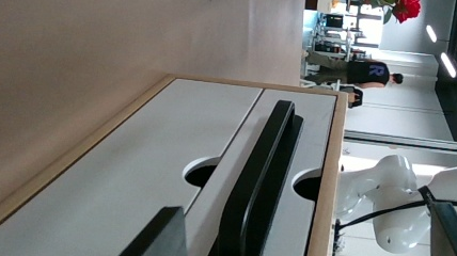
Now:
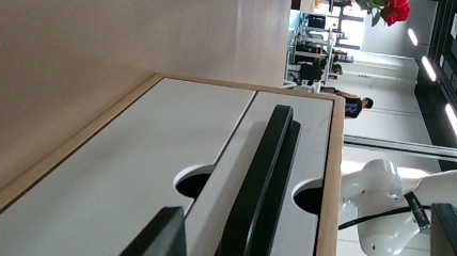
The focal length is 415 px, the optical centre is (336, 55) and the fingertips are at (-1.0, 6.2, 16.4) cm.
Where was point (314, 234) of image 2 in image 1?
[310, 218]
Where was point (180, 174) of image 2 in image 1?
[189, 166]
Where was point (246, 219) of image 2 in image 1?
[243, 202]
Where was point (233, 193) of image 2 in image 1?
[233, 181]
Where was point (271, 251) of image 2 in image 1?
[269, 233]
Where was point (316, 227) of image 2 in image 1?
[312, 212]
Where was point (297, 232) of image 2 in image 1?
[294, 216]
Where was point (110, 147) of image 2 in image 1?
[124, 143]
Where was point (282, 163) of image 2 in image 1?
[283, 154]
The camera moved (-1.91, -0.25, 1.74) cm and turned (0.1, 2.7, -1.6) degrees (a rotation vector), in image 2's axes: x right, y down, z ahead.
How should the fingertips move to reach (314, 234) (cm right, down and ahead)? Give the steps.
Same point in image 1: (310, 218)
Lens distortion: small
With the camera's turn undone = (310, 218) rotated by (-0.1, -2.7, 1.6) degrees = (286, 218)
Parallax in x = 286 − 314 = -28 px
Pixels from centre = 286 − 336 = -50 px
Depth = (focal length × move right − pixels from centre × move ahead) ÷ parallax = (415 × (-1.91) − (-50) × 1.74) ÷ (-28) = (-792.65 − (-87)) ÷ (-28) = -705.65 ÷ (-28) = 25.2 cm
Right of the camera = (x − centre x) × depth ÷ focal length = (314 − 336) × 25.2 ÷ 415 = -1.3 cm
Down from the camera = (y − centre y) × depth ÷ focal length = (234 − 55) × 25.2 ÷ 415 = 10.9 cm
From the fingertips = (right, down, depth) − fingertips = (-1.3, 10.9, 25.2) − (-1.0, 6.2, 16.4) = (-0.3, 4.7, 8.8) cm
Would the fingertips close on that exact spot? no
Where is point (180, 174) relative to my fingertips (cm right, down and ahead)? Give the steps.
Same point in image 1: (189, 166)
Lens distortion: small
With the camera's turn undone = (189, 166) rotated by (-0.1, -2.7, 1.6) degrees = (163, 164)
Parallax in x = 163 − 180 = -17 px
Pixels from centre = 163 − 336 = -173 px
Depth = (focal length × move right − pixels from centre × move ahead) ÷ parallax = (415 × (-1.91) − (-173) × 1.74) ÷ (-17) = (-792.65 − (-301.02)) ÷ (-17) = -491.63 ÷ (-17) = 28.9 cm
Right of the camera = (x − centre x) × depth ÷ focal length = (180 − 336) × 28.9 ÷ 415 = -10.9 cm
Down from the camera = (y − centre y) × depth ÷ focal length = (174 − 55) × 28.9 ÷ 415 = 8.3 cm
From the fingertips = (right, down, depth) − fingertips = (-10.9, 8.3, 28.9) − (-1.0, 6.2, 16.4) = (-9.9, 2.1, 12.5) cm
Would the fingertips close on that exact spot? no
